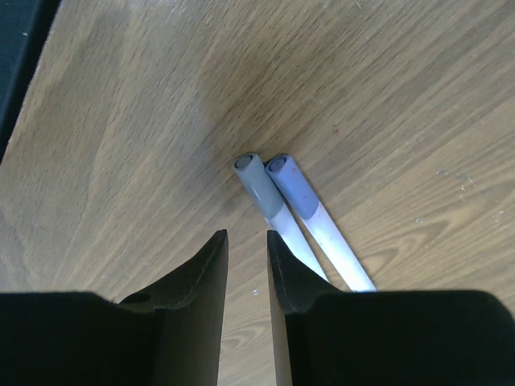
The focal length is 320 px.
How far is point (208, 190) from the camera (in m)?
0.153
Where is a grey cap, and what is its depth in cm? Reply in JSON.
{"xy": [249, 168], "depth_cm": 13.2}
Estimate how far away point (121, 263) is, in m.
0.193
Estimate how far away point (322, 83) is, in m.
0.117
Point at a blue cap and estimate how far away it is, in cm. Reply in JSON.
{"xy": [283, 169], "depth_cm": 13.2}
